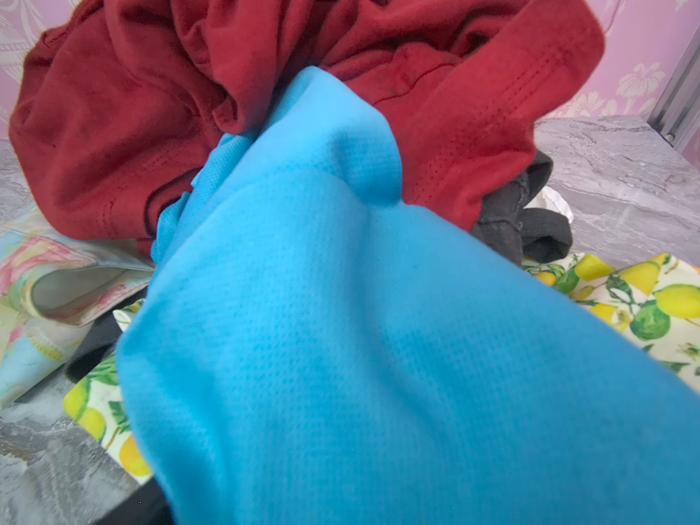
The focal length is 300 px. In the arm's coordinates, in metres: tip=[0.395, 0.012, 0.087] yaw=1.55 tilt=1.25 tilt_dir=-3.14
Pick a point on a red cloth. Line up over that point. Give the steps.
Red cloth: pixel (194, 114)
Spot straight below the gripper: (396, 476)
Gap right in the image ≈ -0.113 m
Gap up in the image ≈ 0.155 m
Image right, in the arm's axes = (cos(yaw), sin(yaw)) = (cos(1.55), sin(1.55)) = (0.021, 1.000)
Image up, in the arm's axes = (-sin(yaw), cos(yaw)) = (-1.000, 0.021)
Move = gap right × image right + gap up × image up = -0.113 × (0.021, 1.000) + 0.155 × (-1.000, 0.021) = (-0.157, -0.110) m
New position = tip + move = (0.395, 0.012) + (-0.157, -0.110) = (0.238, -0.098) m
Distance to move = √((-0.157)² + (-0.110)²) = 0.192 m
Lined up to begin with (within 0.02 m)? 0.192 ≥ 0.02, so no
